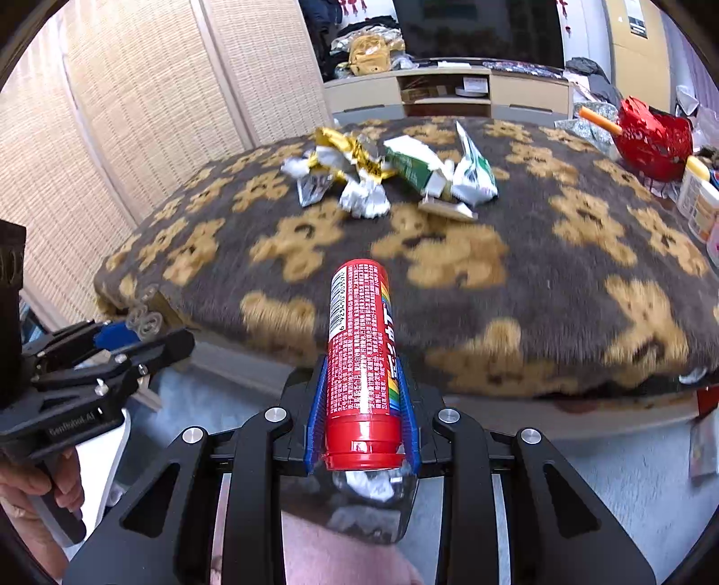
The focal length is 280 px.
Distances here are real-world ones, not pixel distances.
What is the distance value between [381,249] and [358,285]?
12.4cm

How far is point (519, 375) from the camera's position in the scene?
0.582 ft

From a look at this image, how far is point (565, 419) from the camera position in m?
0.34

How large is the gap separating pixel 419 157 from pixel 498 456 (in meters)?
0.26

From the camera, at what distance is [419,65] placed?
1212 mm

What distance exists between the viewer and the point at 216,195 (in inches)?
17.89

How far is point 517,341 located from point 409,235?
0.13 meters

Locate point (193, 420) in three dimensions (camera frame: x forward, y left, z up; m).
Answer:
(0.580, 0.437, -0.326)

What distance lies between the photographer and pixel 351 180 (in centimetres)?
29.3

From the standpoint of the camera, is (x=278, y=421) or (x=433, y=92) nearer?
(x=278, y=421)

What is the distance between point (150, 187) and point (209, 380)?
0.64 metres

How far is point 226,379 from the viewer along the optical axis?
64.9 centimetres

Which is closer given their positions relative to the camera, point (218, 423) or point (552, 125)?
point (218, 423)

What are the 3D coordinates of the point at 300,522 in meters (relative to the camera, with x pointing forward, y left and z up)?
(0.275, 0.079, -0.305)

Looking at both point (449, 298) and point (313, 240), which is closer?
point (449, 298)

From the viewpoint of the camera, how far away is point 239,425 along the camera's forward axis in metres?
0.56

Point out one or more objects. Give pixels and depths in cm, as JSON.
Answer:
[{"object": "red tube", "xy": [360, 324], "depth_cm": 10.6}]

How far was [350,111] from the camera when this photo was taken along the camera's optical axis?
1392 mm
